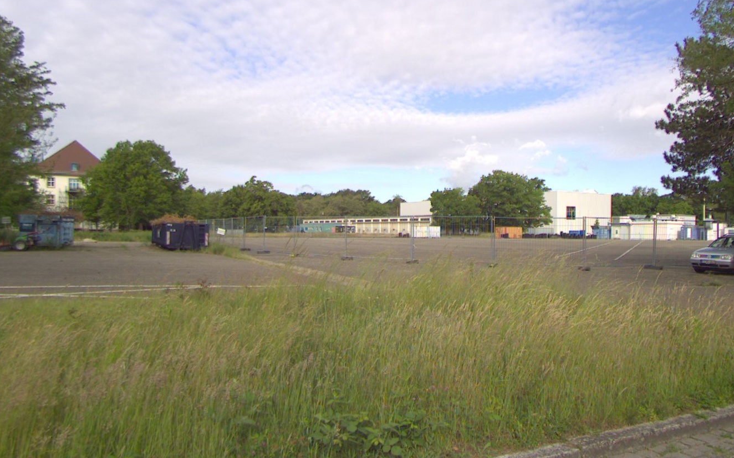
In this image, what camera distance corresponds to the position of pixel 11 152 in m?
27.3

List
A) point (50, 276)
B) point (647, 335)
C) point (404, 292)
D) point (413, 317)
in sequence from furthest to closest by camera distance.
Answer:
point (50, 276) → point (404, 292) → point (413, 317) → point (647, 335)

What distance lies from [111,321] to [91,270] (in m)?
10.2

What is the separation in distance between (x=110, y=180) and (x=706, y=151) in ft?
228

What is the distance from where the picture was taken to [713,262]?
19.6 meters

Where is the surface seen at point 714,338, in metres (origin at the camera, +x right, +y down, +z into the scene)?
(4.05, 1.23, 6.34)

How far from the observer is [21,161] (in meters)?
28.2

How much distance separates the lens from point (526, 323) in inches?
207

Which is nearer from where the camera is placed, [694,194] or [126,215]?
[694,194]

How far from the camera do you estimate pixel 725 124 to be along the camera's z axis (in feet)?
79.5

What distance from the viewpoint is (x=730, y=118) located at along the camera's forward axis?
78.6 feet

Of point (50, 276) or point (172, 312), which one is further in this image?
point (50, 276)

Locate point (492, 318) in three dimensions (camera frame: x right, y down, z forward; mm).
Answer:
(1251, 855, 5438)

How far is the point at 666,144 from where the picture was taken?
81.0ft

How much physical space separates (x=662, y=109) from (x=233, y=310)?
2452 cm

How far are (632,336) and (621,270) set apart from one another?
15125mm

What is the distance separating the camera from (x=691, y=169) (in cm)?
2355

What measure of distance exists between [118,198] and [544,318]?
7690 centimetres

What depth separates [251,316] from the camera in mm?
6800

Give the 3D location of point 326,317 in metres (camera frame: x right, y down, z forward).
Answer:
(-0.45, 0.96, 6.17)

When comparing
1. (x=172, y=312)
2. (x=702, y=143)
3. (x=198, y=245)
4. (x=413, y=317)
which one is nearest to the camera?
(x=413, y=317)

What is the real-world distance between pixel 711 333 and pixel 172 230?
97.1 feet

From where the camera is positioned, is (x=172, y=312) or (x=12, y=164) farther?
(x=12, y=164)
